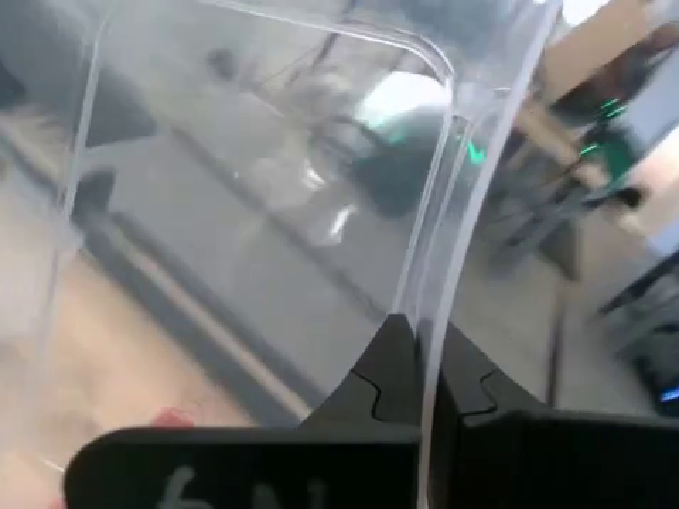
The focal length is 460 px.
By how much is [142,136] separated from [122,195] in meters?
0.04

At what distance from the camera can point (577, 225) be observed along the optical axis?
332.5cm

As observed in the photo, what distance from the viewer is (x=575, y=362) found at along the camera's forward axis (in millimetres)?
2453

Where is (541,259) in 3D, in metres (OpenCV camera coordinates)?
(1.417, 0.035, 3.177)

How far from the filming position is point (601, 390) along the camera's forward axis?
2.39m

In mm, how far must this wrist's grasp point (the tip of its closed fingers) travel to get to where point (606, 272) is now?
3706

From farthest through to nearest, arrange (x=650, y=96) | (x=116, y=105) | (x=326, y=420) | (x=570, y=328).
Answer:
(x=650, y=96), (x=570, y=328), (x=116, y=105), (x=326, y=420)

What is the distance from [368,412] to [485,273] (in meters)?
2.71

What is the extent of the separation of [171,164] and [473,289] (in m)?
2.35

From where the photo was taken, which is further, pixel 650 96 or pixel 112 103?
pixel 650 96

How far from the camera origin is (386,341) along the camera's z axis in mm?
88

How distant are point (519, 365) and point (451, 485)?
7.601ft

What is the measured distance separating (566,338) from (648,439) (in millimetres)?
2904

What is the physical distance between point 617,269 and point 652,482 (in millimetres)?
3800

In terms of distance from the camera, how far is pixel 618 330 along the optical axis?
3.01 meters

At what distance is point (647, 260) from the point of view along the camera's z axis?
10.477 ft

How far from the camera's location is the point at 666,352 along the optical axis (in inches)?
112.00

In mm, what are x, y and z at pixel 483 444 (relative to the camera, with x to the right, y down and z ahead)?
(18, 24, 57)

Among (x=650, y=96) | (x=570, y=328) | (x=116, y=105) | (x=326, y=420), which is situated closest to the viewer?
(x=326, y=420)

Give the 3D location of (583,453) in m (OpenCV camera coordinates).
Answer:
(0.019, 0.016, 0.036)

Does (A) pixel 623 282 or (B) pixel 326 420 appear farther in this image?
(A) pixel 623 282

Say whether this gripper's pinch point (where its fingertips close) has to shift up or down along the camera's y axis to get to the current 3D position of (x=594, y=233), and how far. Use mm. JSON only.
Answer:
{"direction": "up", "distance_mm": 171}

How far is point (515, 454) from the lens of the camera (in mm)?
47

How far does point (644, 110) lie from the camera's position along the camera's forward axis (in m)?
3.11

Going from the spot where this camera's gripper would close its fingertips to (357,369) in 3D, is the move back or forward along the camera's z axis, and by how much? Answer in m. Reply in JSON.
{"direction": "back", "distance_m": 0.033}

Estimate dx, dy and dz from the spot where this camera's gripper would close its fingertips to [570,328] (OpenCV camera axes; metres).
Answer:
(1.381, 0.429, 2.603)

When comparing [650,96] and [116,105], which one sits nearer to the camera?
[116,105]
